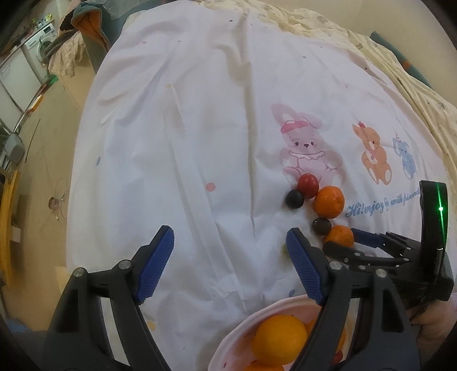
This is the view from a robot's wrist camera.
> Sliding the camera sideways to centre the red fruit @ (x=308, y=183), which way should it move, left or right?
right
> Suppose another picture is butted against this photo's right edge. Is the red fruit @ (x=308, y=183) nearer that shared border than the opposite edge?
yes
